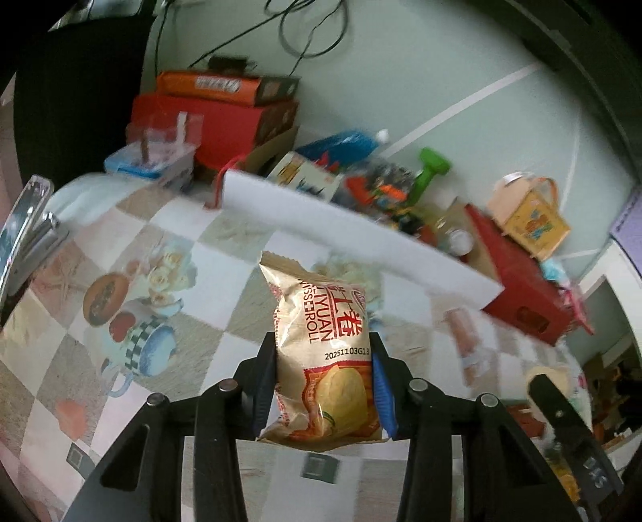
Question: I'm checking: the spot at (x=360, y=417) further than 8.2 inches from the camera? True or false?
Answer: False

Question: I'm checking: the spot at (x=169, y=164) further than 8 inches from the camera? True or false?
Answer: True

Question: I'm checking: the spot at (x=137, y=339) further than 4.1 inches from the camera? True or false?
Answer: True

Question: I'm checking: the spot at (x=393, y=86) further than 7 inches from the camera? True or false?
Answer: True

